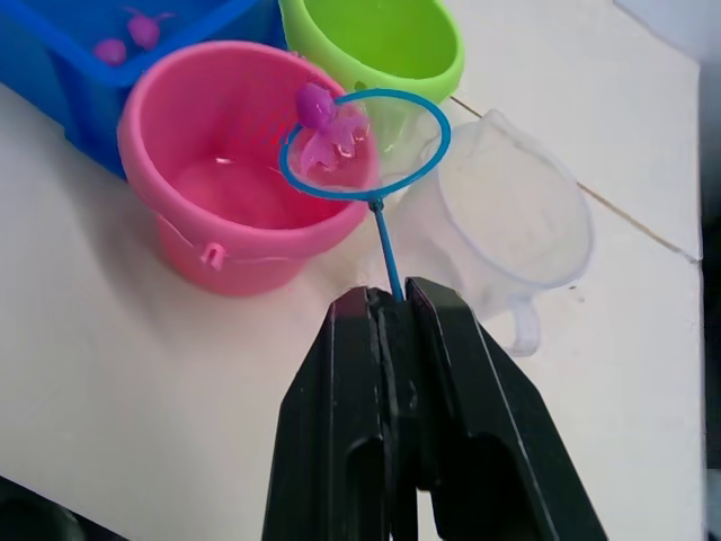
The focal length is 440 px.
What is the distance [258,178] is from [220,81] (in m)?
0.06

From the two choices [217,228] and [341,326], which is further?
[217,228]

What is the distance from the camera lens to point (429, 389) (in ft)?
0.22

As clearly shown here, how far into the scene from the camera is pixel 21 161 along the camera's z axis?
23.2 centimetres

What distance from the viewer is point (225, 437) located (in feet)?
0.69

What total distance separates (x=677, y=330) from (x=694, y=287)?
0.203 ft

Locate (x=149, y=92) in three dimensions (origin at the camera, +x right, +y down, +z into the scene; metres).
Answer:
(-0.086, -0.071, 0.178)

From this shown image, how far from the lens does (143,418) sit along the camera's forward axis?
0.20 meters

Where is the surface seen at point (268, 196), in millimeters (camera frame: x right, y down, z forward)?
(-55, -41, 261)

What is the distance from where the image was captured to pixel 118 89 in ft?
0.64

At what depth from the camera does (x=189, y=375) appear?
0.705ft

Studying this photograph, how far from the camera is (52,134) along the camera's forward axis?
243 mm

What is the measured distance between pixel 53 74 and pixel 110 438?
0.18 meters

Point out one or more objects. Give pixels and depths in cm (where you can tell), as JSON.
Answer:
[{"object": "net", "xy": [367, 145]}, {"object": "pink fish", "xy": [321, 130], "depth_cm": 18.3}]

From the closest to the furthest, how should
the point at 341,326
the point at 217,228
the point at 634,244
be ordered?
1. the point at 341,326
2. the point at 217,228
3. the point at 634,244

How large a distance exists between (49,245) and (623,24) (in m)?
0.69

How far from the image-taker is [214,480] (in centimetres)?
20.0

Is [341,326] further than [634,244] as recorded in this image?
No
